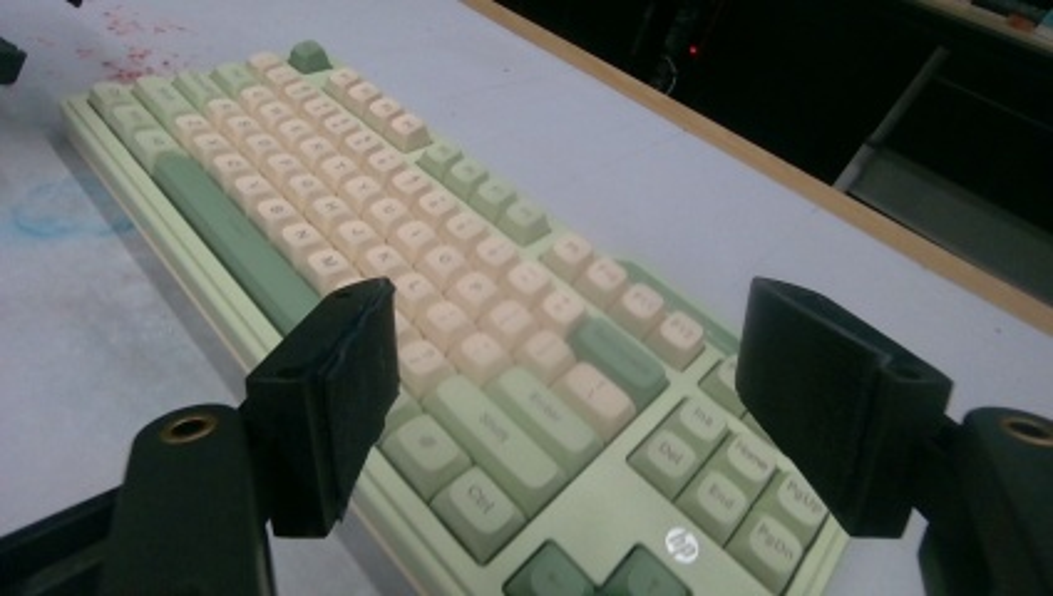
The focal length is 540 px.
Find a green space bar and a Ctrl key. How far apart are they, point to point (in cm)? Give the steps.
Green space bar: at (257, 266), depth ≈ 19.7 cm
Ctrl key: at (478, 512), depth ≈ 14.9 cm
Offset in the image plane ≈ 11.1 cm
Depth offset = 19.7 - 14.9 = 4.8 cm
Distance = √(offset in the image plane² + depth offset²) = √(11.1² + 4.8²) = 12.1 cm
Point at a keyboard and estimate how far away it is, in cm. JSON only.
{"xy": [574, 473], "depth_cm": 16.9}
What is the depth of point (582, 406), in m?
0.183
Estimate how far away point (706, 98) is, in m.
1.795
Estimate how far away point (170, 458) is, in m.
0.061
